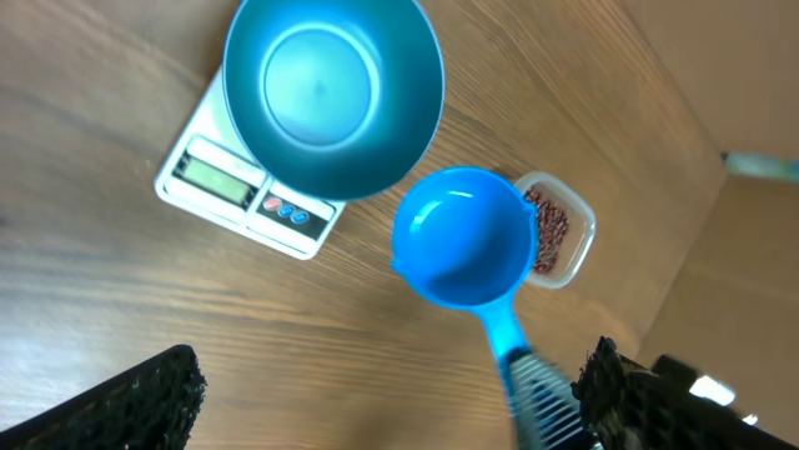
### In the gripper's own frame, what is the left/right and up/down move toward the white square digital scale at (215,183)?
You'd move 157 mm to the left and 46 mm down.

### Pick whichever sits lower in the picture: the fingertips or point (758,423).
In the picture, point (758,423) appears lower than the fingertips.

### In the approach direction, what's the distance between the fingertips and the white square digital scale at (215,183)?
252 mm from the fingertips.

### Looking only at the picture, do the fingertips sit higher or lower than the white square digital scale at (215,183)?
In the picture, the fingertips appear lower than the white square digital scale at (215,183).

